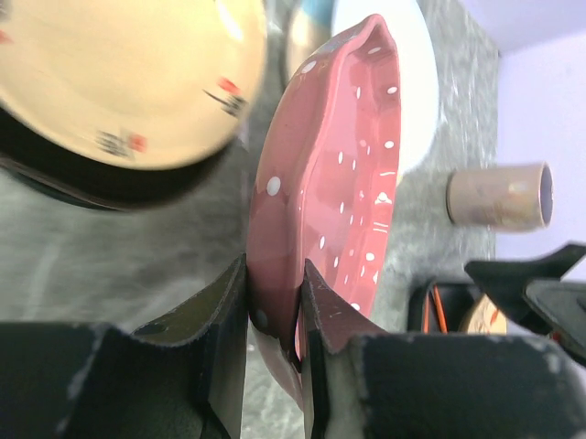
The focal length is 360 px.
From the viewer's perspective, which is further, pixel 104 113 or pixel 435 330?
pixel 435 330

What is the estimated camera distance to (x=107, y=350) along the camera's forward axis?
3.9cm

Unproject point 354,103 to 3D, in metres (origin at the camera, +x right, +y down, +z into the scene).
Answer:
(0.037, -0.069, 0.207)

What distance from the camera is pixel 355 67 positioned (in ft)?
0.638

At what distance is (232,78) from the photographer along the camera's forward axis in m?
0.220

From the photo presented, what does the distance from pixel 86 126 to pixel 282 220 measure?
0.112 metres

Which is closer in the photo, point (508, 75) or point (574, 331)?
point (574, 331)

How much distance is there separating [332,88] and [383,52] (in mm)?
87

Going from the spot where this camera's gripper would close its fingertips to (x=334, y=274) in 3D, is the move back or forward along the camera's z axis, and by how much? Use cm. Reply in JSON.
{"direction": "forward", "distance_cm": 7.5}

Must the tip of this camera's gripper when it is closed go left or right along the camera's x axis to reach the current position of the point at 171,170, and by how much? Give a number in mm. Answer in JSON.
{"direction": "left", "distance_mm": 60}

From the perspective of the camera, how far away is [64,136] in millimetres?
157

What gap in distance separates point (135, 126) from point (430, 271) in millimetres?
420

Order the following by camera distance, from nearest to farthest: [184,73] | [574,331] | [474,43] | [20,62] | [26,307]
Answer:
[20,62]
[26,307]
[184,73]
[574,331]
[474,43]

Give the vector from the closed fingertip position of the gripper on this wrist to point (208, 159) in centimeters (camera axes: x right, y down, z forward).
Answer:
(-4.3, -5.4, 6.2)

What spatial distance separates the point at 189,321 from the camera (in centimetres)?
8.0

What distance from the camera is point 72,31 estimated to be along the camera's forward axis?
6.55 inches

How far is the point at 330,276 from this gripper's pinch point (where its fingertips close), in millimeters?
75

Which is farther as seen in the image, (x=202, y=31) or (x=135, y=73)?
(x=202, y=31)

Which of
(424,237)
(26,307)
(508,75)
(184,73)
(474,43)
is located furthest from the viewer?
(508,75)

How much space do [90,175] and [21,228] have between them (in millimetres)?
46

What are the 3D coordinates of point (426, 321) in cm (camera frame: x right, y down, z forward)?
(17.2, 12.7, 45.5)

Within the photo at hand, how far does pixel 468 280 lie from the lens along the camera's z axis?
573mm

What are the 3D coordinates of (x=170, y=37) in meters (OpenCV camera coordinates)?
(-0.068, -0.103, 0.198)

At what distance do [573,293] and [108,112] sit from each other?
0.312 metres

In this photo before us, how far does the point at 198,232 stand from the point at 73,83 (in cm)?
11.0

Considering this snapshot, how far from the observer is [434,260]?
1.616ft

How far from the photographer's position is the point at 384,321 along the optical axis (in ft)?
1.325
